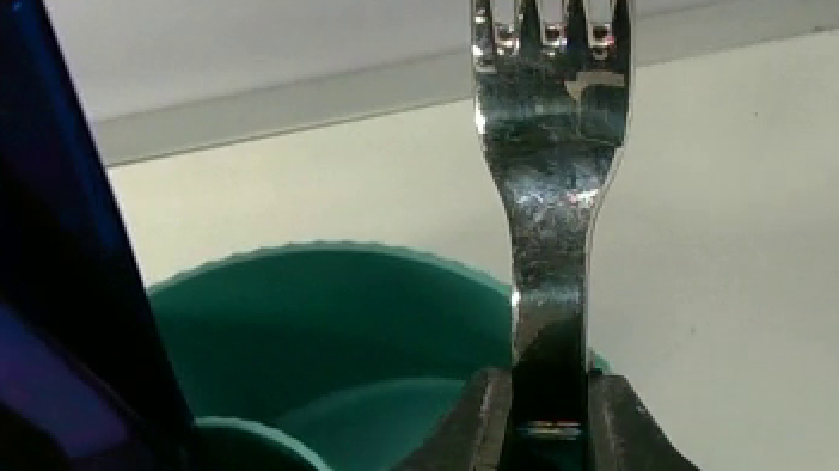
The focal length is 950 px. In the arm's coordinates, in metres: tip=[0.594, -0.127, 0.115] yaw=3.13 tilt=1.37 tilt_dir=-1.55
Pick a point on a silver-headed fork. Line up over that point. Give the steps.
Silver-headed fork: pixel (548, 99)
Where the gripper would land: (549, 393)
Offset right in the image: about 0.004 m
Offset up in the image: about 0.035 m
Image right, in the arm's axes = (cos(yaw), sin(yaw)) = (cos(3.13), sin(3.13)) = (-1.000, 0.012)
Image up, in the arm's axes = (-sin(yaw), cos(yaw)) = (-0.012, -1.000)
Move = offset right * image right + offset up * image up = 0.004 * (-1.000, 0.012) + 0.035 * (-0.012, -1.000) = (-0.004, -0.035) m
Target = tip + move = (0.594, -0.127) + (-0.004, -0.035) = (0.590, -0.162) m
Length of the move = sqrt((-0.004)^2 + (-0.035)^2) = 0.035 m
Lined up to begin with (within 0.02 m)? 0.035 >= 0.02, so no
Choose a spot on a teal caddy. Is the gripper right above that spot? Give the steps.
Teal caddy: pixel (343, 304)
Where the gripper would land: (549, 393)
Offset right in the image: about -0.052 m
Offset up in the image: about 0.037 m
Image right, in the arm's axes = (cos(yaw), sin(yaw)) = (cos(3.13), sin(3.13)) = (-1.000, 0.012)
Image up, in the arm's axes = (-sin(yaw), cos(yaw)) = (-0.012, -1.000)
Move = offset right * image right + offset up * image up = -0.052 * (-1.000, 0.012) + 0.037 * (-0.012, -1.000) = (0.052, -0.038) m
Target = tip + move = (0.594, -0.127) + (0.052, -0.038) = (0.646, -0.165) m
Length of the move = sqrt(0.052^2 + (-0.038)^2) = 0.064 m
Lined up (within 0.02 m)? 0.064 >= 0.02, so no
